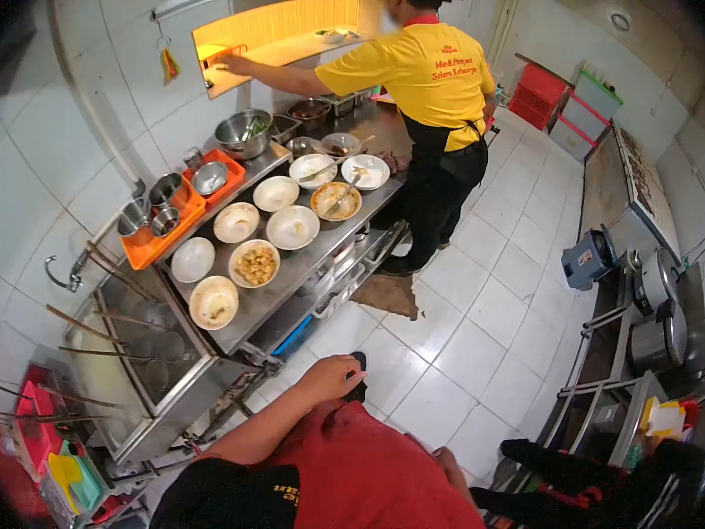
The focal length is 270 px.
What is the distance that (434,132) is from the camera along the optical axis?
806 millimetres

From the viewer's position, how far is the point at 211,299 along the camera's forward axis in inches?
28.35

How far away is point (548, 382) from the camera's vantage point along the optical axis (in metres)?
1.478

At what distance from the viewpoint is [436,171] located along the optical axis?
3.113 ft

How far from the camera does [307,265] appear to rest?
2.741 feet

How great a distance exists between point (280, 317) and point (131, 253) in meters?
0.612

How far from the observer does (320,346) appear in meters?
1.502

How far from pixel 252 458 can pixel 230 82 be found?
4.046 ft

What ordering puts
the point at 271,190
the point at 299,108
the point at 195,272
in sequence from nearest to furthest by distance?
the point at 195,272, the point at 271,190, the point at 299,108

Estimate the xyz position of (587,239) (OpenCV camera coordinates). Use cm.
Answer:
(195.0, -21.2, 162.5)

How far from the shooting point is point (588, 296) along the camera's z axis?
177.2cm

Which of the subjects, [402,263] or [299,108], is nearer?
[299,108]

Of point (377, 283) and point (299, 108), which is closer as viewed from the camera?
point (299, 108)

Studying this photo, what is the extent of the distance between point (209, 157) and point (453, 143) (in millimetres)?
882

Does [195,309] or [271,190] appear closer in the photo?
[195,309]

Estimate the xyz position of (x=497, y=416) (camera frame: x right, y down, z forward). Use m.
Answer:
(0.927, 0.976, 1.360)

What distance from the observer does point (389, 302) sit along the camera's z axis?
1.660 m

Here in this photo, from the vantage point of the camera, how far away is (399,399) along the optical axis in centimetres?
142.0

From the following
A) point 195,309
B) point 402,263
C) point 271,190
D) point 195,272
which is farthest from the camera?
point 402,263

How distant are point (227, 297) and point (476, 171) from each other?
1018 millimetres

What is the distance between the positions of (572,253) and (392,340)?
1.703m

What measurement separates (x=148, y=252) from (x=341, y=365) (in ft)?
2.265

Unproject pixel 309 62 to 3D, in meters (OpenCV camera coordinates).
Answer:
(-0.206, -0.952, 1.013)
